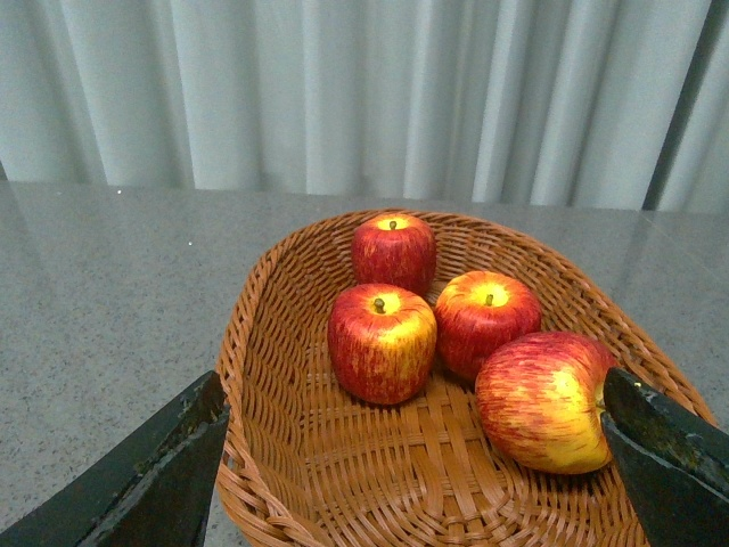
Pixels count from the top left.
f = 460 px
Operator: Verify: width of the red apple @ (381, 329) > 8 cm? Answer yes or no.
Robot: no
